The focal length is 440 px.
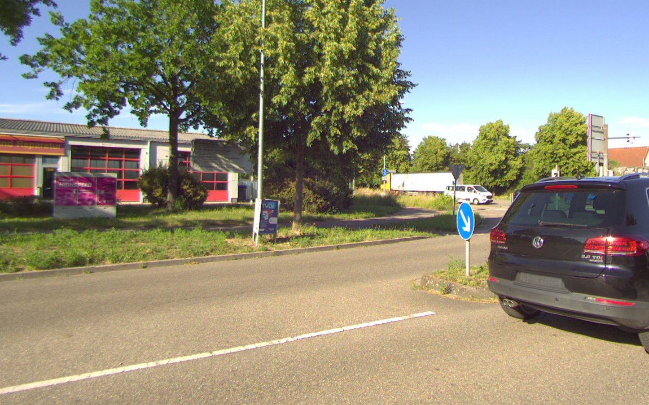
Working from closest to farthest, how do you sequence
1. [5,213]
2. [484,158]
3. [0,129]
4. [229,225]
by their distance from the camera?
1. [229,225]
2. [5,213]
3. [0,129]
4. [484,158]

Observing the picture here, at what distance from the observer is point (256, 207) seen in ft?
37.9

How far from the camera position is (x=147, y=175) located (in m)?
19.5

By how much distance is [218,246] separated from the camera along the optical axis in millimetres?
10698

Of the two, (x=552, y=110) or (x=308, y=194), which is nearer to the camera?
(x=308, y=194)

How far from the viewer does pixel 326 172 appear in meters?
25.5

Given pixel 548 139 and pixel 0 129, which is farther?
pixel 548 139

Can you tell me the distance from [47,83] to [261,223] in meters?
11.3

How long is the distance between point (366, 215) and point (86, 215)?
492 inches

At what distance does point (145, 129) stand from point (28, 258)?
2697cm

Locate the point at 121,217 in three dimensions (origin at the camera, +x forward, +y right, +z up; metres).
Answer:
(16.67, -7.47, -0.52)

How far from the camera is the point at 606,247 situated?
3.88m

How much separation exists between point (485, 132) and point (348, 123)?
61161 millimetres

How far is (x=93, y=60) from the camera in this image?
1647 centimetres

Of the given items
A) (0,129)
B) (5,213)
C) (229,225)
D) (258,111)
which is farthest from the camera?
(0,129)

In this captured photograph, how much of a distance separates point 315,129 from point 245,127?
1997 mm

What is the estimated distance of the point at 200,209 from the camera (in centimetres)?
1967

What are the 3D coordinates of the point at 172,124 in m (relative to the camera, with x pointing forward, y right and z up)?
(19.46, -6.62, 3.28)

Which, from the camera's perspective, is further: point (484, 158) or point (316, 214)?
point (484, 158)

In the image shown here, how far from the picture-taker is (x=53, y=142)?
27015 mm

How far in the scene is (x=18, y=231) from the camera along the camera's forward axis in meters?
11.9

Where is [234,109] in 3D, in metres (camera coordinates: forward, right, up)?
(12.36, -2.50, 2.51)

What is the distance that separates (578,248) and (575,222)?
23 cm
